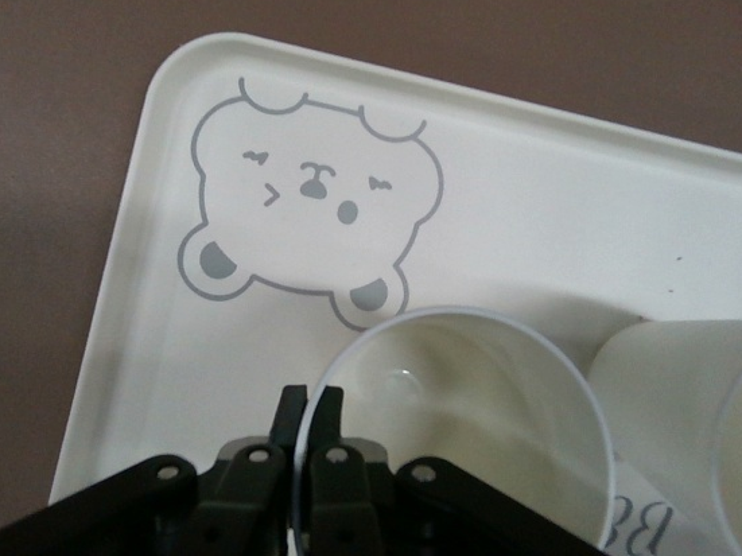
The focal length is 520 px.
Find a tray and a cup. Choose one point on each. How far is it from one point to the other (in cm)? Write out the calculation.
Tray: pixel (317, 195), depth ≈ 21.1 cm
Cup: pixel (682, 388), depth ≈ 15.4 cm
Gap in the image plane ≈ 12.8 cm
Depth gap = 21.1 - 15.4 = 5.7 cm
Distance = √(gap in the image plane² + depth gap²) = √(12.8² + 5.7²) = 14.0 cm
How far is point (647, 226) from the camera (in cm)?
21.8
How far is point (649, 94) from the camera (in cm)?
22.4
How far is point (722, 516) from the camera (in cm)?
13.5
